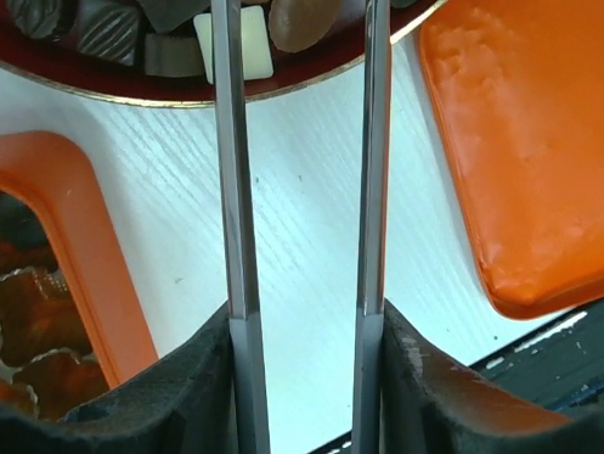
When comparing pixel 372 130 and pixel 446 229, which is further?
pixel 446 229

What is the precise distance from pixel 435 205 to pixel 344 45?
9.8 cm

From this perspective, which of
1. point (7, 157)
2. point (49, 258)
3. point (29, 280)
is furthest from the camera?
point (29, 280)

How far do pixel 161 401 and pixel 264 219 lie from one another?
19.2cm

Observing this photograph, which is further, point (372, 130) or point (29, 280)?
point (29, 280)

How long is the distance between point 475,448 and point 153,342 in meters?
0.269

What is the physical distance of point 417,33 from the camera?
231mm

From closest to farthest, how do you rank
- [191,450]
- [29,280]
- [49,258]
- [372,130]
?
1. [191,450]
2. [372,130]
3. [49,258]
4. [29,280]

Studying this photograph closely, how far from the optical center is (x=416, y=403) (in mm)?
76

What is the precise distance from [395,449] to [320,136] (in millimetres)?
180

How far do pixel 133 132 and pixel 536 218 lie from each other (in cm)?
20.7

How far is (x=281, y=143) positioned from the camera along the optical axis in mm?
251

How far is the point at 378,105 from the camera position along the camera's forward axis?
10.8 cm

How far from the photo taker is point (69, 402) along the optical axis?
0.885ft

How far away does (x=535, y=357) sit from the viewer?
0.318 metres

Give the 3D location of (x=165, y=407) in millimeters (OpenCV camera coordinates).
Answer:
(-19, 25, 74)

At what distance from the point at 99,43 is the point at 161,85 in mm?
28

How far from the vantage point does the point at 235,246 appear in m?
0.110

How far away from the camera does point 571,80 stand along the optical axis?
0.244 m

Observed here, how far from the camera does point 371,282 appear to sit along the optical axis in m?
0.110

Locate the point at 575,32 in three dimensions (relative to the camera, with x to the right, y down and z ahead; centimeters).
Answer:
(12.3, -8.8, 23.5)

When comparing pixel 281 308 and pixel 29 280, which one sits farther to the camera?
pixel 281 308

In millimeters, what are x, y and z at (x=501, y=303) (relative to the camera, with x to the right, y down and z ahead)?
(114, 44, 295)
